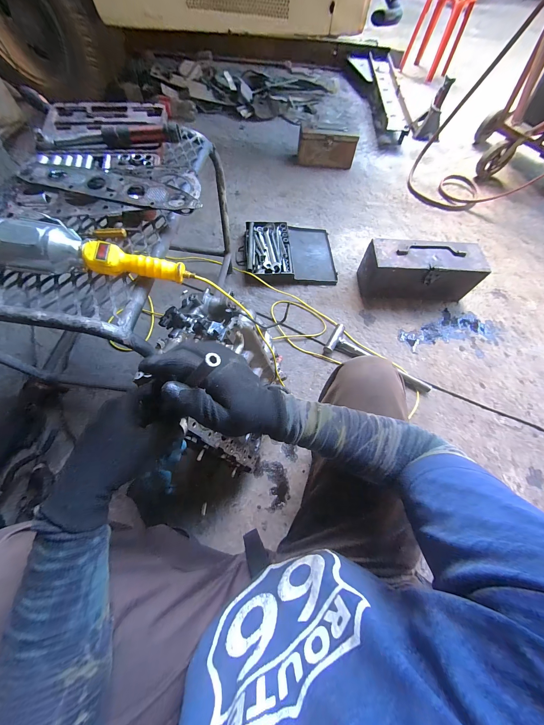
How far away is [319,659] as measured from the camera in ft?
0.672

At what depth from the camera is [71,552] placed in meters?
0.232

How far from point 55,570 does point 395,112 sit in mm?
2551

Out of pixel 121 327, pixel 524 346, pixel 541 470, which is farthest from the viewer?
pixel 524 346

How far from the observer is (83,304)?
42.8 centimetres

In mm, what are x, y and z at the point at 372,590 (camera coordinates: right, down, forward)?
(109, 248, 275)

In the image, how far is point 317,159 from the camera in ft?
4.775

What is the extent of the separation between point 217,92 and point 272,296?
1801 millimetres

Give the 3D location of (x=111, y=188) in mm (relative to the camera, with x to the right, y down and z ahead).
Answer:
(-318, -345, 503)

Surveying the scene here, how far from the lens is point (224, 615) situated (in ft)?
1.074

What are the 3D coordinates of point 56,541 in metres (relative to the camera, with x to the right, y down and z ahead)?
(-0.191, 0.159, 0.225)

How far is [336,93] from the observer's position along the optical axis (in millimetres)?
2009

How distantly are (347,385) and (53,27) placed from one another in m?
2.218

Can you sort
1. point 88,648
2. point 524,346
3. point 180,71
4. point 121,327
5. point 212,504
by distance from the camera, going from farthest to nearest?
point 180,71, point 524,346, point 212,504, point 121,327, point 88,648

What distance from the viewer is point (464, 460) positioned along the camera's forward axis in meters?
0.281

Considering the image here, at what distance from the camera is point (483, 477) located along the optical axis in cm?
25.3

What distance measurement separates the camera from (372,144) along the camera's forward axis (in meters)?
1.732

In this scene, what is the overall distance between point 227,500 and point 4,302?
675 millimetres

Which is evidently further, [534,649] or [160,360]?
[160,360]

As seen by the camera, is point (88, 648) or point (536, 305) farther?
point (536, 305)

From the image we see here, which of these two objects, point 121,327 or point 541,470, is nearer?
point 121,327

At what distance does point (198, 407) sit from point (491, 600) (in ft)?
0.831

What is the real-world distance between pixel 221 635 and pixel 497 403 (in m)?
1.106
